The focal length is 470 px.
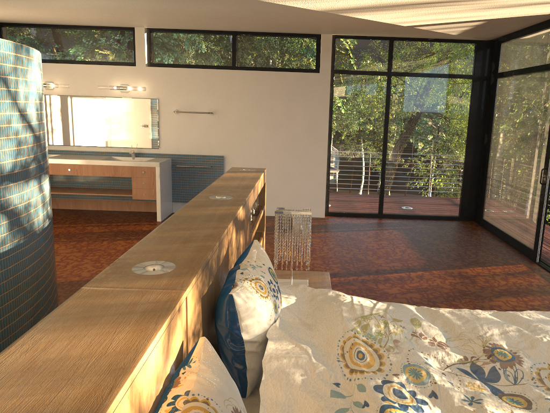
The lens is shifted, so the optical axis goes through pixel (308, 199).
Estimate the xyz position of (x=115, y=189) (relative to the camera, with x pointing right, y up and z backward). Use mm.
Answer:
(-2644, 135, -6522)

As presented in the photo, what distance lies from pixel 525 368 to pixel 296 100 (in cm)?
513

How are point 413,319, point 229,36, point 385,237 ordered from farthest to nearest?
point 229,36, point 385,237, point 413,319

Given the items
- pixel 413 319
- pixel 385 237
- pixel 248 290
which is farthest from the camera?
pixel 385 237

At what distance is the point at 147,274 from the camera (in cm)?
153

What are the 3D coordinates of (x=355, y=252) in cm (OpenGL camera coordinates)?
(51, -57, -514)

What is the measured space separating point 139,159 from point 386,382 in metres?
5.65

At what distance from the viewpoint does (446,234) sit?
6.05 metres

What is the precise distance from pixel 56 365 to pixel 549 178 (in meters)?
4.88

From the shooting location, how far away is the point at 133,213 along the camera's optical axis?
6.58 metres

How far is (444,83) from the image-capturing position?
6.48m

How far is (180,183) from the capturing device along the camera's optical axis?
6.59 meters

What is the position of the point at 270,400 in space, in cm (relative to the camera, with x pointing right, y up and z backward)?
(-12, -63, -149)

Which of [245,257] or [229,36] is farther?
[229,36]

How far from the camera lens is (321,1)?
8.80 ft

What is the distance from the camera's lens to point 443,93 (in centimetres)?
651

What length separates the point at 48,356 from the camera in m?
1.02

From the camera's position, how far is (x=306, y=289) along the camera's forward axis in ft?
7.43

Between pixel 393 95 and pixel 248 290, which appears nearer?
pixel 248 290

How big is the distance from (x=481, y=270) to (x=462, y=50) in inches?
127

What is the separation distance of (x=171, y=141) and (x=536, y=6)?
4.64 m

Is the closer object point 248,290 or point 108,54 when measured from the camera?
point 248,290

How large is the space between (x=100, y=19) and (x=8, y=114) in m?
3.32
